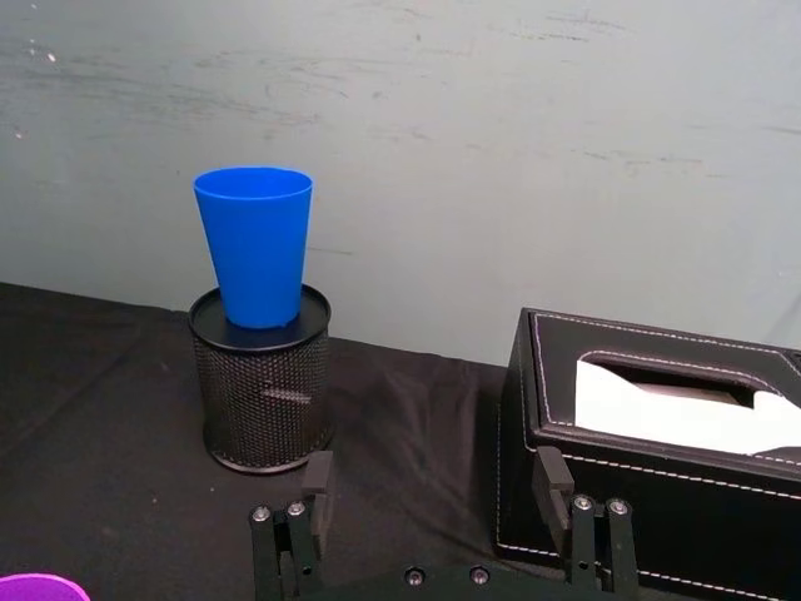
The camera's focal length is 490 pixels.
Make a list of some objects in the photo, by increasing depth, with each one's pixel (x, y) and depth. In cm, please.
- black leather tissue box: [701, 435]; 23.6 cm
- blue plastic cup: [254, 219]; 24.6 cm
- white tissue: [606, 402]; 25.3 cm
- black mesh pen holder: [263, 391]; 28.0 cm

